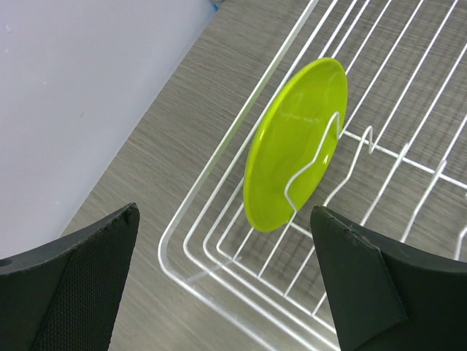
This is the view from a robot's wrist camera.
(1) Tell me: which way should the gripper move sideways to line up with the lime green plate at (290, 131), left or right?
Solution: right
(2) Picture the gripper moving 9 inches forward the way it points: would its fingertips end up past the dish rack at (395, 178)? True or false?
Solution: True
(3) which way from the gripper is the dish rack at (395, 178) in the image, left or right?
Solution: right
